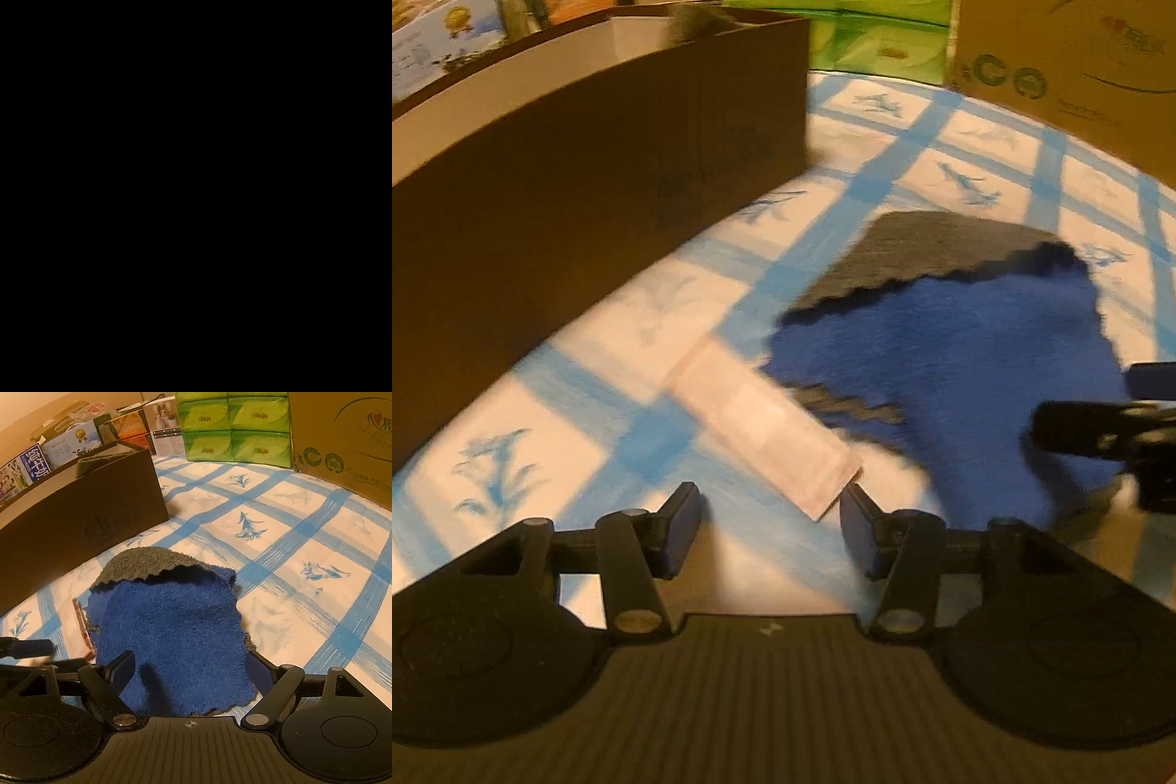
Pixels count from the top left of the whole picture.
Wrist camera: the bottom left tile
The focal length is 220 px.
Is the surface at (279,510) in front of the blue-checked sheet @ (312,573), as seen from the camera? no
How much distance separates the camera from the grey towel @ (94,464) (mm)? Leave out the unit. 234
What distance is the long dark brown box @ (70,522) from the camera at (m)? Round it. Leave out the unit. 0.26
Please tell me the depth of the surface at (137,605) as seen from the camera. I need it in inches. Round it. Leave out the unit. 7
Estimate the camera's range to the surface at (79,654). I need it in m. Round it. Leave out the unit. 0.20
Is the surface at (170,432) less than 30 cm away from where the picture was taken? no
